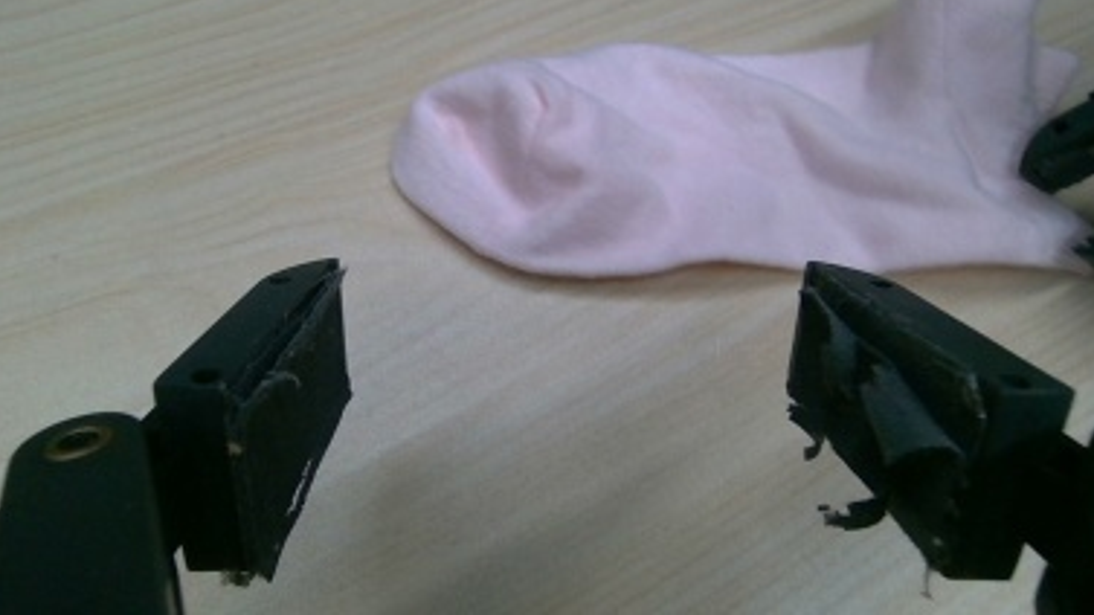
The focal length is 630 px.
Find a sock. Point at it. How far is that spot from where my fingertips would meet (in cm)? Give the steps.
Where the fingertips would meet: at (567, 309), depth ≈ 11.4 cm
Sock: at (709, 166), depth ≈ 16.2 cm
Forward = object depth - fingertip depth = 16.2 - 11.4 = 4.8 cm
Right of the fingertips ≈ 4.1 cm
Down from the fingertips ≈ -3.3 cm
Straight-line distance = √(forward² + right² + down²) = √(4.8² + 4.1² + (-3.3)²) = 7.1 cm
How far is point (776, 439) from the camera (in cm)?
12.7
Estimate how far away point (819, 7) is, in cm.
19.9
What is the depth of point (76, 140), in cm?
16.0
